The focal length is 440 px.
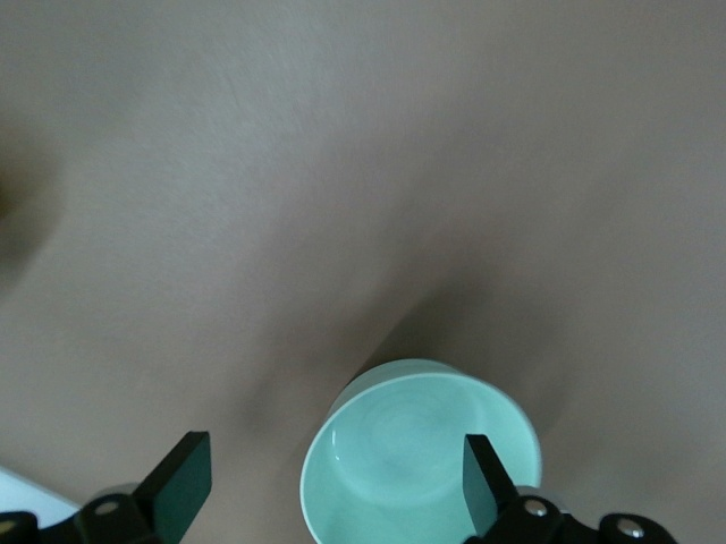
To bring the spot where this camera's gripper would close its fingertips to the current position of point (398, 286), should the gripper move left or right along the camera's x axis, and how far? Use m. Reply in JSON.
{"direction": "right", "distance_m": 0.026}

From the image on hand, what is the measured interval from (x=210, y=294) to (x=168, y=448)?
3.53 inches

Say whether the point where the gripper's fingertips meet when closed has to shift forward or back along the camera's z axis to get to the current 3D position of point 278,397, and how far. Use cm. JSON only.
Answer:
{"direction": "forward", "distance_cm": 6.3}

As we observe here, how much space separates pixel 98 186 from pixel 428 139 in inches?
5.90

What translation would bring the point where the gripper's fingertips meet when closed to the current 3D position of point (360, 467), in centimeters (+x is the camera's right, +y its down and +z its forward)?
(0.7, 4.1, 7.2)

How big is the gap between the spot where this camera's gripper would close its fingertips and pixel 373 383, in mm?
40

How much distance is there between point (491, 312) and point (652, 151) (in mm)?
110

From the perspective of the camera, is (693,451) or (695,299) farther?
(693,451)

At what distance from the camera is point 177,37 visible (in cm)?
18.4

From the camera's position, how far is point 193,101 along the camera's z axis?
0.19 m

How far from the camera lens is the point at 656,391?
24.6cm

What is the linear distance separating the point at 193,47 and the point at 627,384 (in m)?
0.28

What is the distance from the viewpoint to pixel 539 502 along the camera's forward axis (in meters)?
0.10

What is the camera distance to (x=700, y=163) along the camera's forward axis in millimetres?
215

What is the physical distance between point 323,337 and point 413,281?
0.173 ft

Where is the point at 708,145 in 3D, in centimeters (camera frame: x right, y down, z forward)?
(16.7, -6.4, 21.3)

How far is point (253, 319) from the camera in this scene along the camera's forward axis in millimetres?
216

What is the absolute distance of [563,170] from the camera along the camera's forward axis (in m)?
0.21

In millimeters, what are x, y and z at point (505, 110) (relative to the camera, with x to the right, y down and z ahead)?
(64, -77, 201)

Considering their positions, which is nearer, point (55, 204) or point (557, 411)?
point (55, 204)

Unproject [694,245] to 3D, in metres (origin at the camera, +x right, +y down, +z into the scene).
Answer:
(0.170, -0.016, 0.225)

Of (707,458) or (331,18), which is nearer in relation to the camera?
(331,18)

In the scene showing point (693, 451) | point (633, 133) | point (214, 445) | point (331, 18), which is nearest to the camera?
point (331, 18)

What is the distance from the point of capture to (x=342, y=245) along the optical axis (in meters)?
0.21

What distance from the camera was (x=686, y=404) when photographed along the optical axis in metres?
0.25

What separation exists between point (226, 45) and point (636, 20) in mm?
183

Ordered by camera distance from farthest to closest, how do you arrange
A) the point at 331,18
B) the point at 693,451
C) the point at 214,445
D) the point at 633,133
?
the point at 693,451 → the point at 214,445 → the point at 633,133 → the point at 331,18
